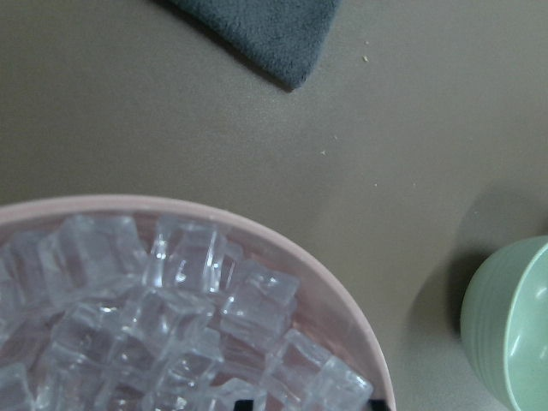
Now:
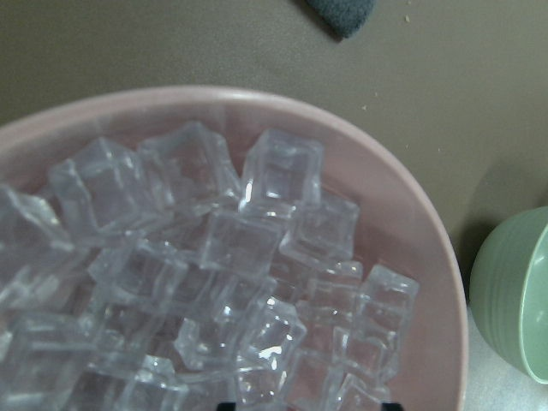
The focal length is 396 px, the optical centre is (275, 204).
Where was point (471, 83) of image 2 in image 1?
[447, 112]
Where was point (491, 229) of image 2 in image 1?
[483, 258]
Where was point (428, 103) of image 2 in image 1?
[397, 138]
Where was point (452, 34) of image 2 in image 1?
[420, 66]
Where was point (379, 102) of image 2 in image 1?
[340, 144]
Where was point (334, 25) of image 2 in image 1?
[280, 78]
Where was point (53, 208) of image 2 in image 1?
out of view
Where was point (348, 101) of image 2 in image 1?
[305, 148]
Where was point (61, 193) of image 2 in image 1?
out of view
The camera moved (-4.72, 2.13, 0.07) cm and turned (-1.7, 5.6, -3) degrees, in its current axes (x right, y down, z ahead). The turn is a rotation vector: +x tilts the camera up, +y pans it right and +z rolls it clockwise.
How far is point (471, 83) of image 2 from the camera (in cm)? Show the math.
Same point in image 1: (447, 112)
Lens distortion: small
Without the rotation = (447, 112) rotated by (1.7, -5.6, 3) degrees = (408, 111)
Shift in x = 408 − 471 = -63 px
Pixels from centre = 408 − 275 = 133 px
Depth = (focal length × move right − pixels from centre × move ahead) / shift = (396 × (-4.72) − 133 × 0.07) / (-63) = (-1869.12 − 9.31) / (-63) = -1878.43 / (-63) = 29.8 cm
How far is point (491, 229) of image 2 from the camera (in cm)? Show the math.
Same point in image 1: (483, 258)
Lens distortion: small
Without the rotation = (483, 258) rotated by (1.7, -5.6, 3) degrees = (433, 253)
Shift in x = 433 − 491 = -58 px
Pixels from centre = 433 − 275 = 158 px
Depth = (focal length × move right − pixels from centre × move ahead) / shift = (396 × (-4.72) − 158 × 0.07) / (-58) = (-1869.12 − 11.06) / (-58) = -1880.18 / (-58) = 32.4 cm
